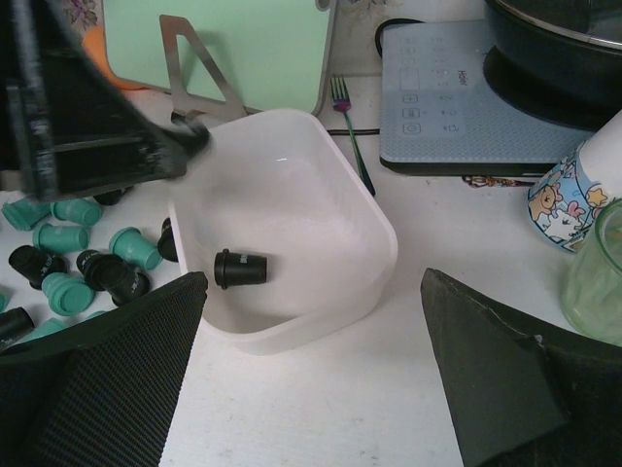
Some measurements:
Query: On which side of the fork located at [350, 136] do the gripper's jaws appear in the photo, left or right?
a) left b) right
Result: a) left
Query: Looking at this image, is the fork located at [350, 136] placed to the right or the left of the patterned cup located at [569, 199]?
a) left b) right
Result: a) left
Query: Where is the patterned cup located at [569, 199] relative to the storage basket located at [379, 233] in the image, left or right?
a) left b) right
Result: b) right
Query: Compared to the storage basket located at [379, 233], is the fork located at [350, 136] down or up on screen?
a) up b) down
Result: a) up
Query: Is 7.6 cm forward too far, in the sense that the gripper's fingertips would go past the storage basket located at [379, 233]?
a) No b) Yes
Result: a) No
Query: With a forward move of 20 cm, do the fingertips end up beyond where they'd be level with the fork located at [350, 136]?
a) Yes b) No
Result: b) No
